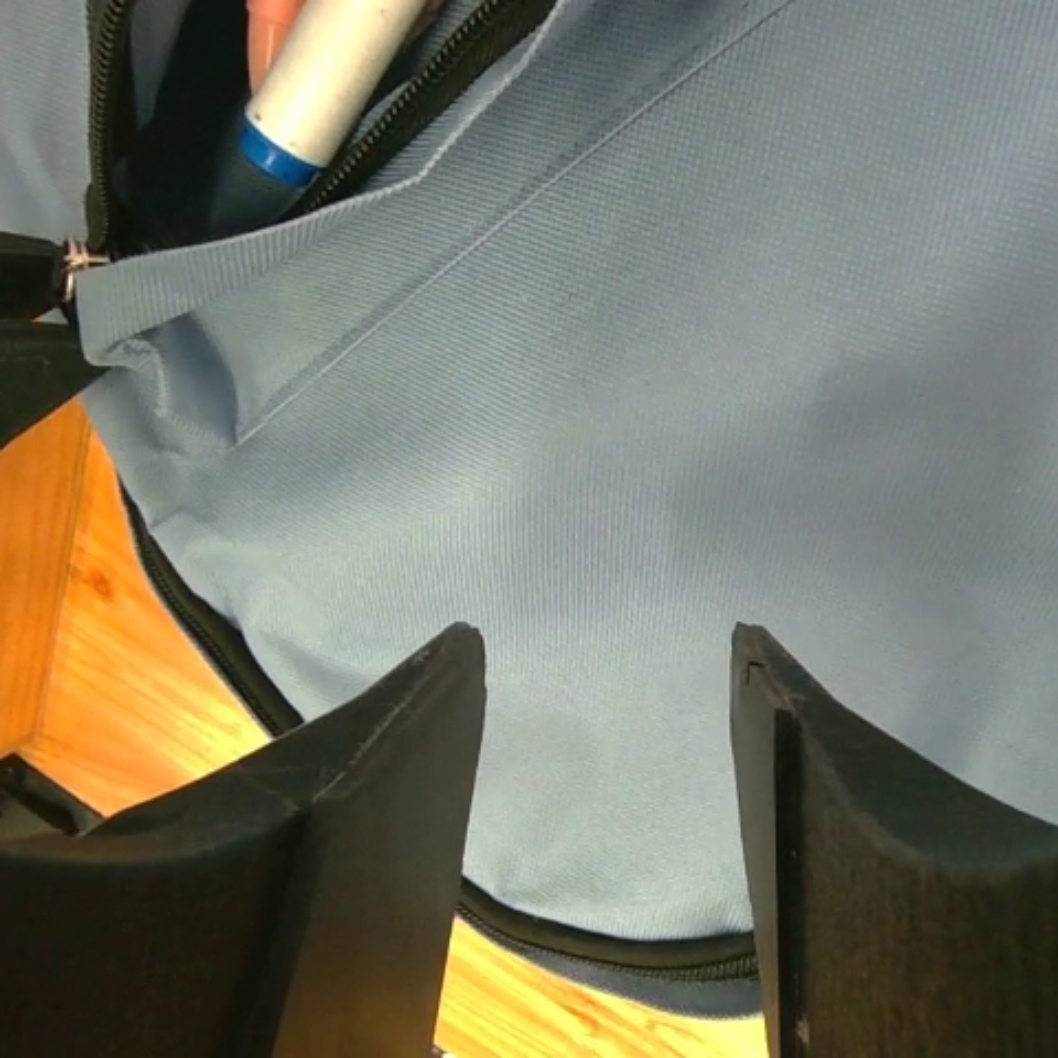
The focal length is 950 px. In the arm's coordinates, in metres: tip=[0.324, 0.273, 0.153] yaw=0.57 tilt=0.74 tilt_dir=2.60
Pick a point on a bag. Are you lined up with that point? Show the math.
Bag: pixel (986, 340)
Going straight down, the gripper lands at: (697, 577)
Error right in the picture ~ 0.052 m
Error up in the picture ~ 0.048 m
Picture right, in the arm's axes = (cos(yaw), sin(yaw)) = (cos(0.57), sin(0.57)) = (0.842, 0.540)
Picture up, in the arm's axes = (-sin(yaw), cos(yaw)) = (-0.540, 0.842)
Move = error right * picture right + error up * picture up = 0.052 * (0.842, 0.540) + 0.048 * (-0.540, 0.842) = (0.018, 0.068) m
Goal = tip + move = (0.324, 0.273) + (0.018, 0.068) = (0.342, 0.341) m
Length of the move = sqrt(0.018**2 + 0.068**2) = 0.070 m
Lined up (within 0.02 m)? 0.070 >= 0.02, so no
